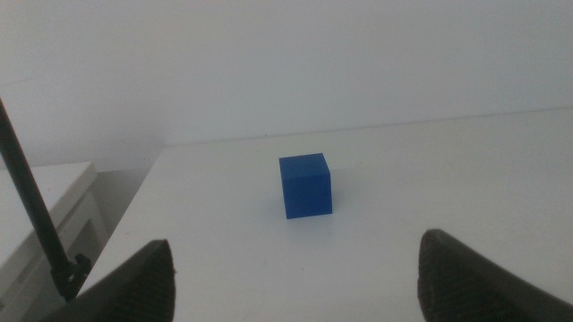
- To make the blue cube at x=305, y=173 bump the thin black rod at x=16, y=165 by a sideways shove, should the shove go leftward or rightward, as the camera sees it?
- leftward
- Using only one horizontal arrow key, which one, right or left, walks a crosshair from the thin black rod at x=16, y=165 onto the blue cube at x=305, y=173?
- right
